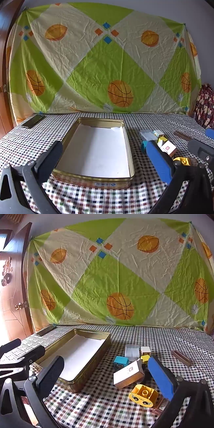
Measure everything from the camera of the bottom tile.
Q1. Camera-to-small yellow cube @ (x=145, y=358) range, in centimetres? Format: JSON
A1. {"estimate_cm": 29.7}

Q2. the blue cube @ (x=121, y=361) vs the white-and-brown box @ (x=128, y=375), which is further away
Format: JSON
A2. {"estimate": "blue cube"}

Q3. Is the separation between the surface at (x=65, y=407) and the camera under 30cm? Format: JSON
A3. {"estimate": true}

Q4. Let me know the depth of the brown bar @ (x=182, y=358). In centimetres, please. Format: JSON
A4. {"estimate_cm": 27.3}

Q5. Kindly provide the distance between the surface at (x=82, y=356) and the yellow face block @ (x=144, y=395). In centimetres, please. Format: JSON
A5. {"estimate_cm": 25.9}

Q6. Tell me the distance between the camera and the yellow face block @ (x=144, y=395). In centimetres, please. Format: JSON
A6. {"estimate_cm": 15.8}

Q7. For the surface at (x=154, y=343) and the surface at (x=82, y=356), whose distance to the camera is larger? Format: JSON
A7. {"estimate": "surface at (x=154, y=343)"}

